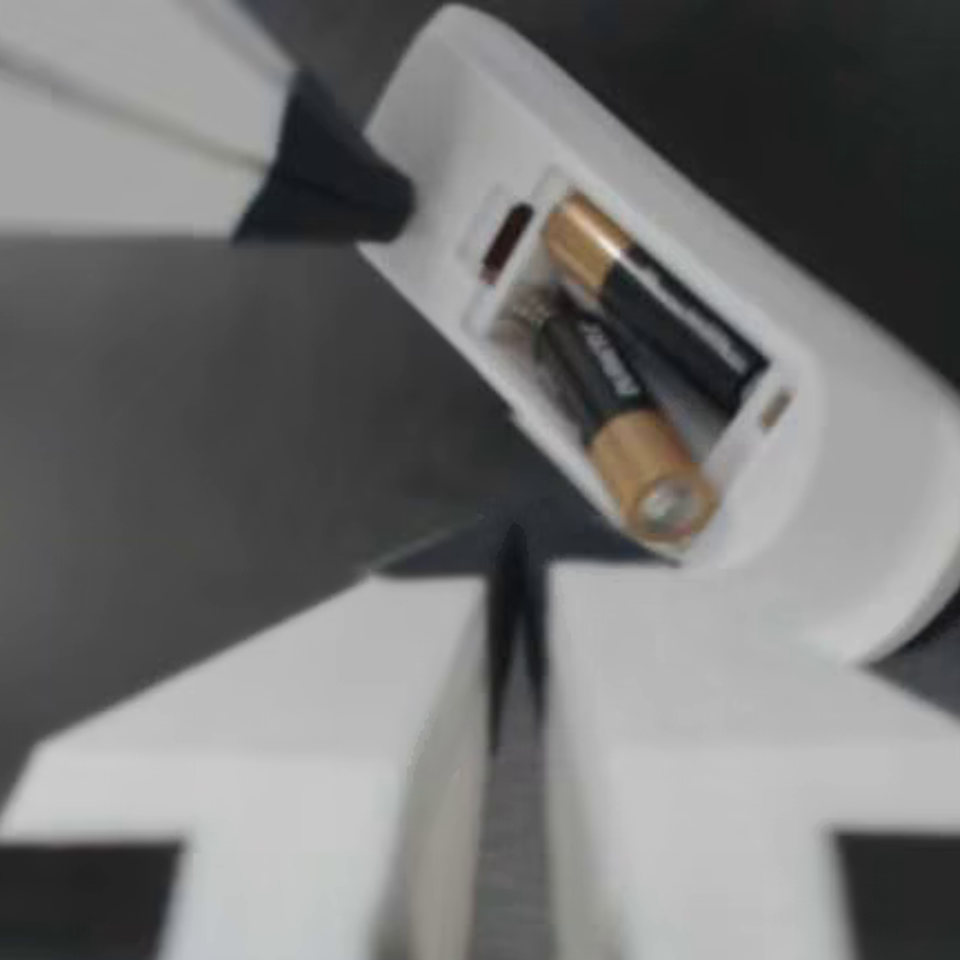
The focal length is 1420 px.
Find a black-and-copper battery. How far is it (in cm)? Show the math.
Position in the image: (590, 245)
Endpoints: (630, 327), (672, 278)
Apparent size = √((672 − 630)² + (327 − 278)²) = 65 px
Real size ≈ 1.0 cm
Distance from the camera = focal length × real size / apparent size = 1420 × 1.0 / 65 = 21.8 cm
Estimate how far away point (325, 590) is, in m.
0.31
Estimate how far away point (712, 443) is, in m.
0.22
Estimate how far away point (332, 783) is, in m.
0.07
